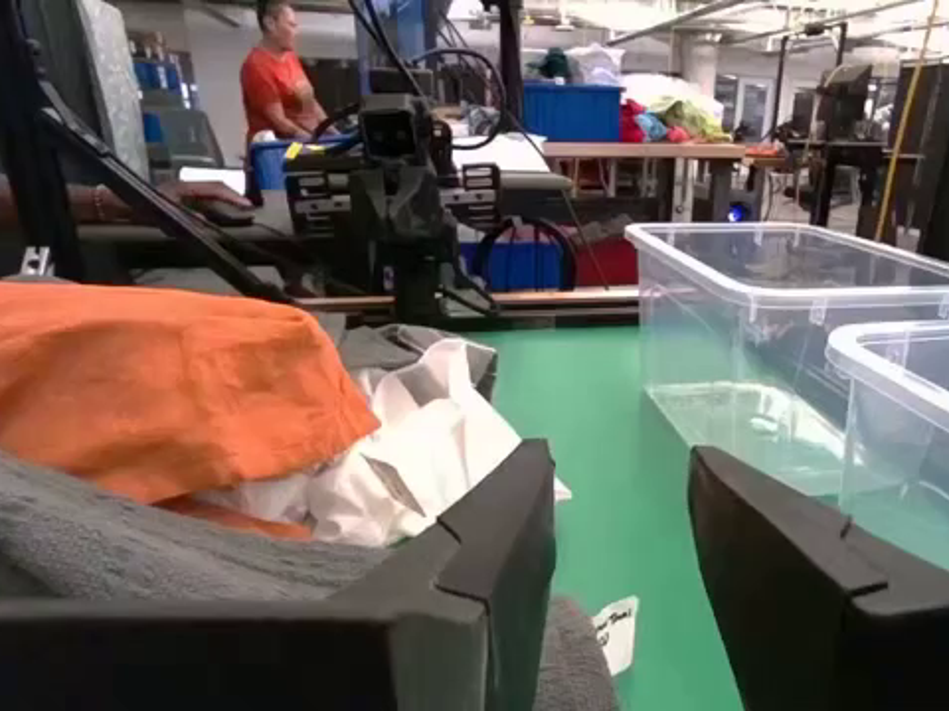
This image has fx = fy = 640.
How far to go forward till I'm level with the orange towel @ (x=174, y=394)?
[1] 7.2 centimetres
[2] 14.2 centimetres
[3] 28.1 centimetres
2
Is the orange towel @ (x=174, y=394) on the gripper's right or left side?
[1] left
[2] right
1
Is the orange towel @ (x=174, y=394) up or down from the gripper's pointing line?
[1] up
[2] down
2
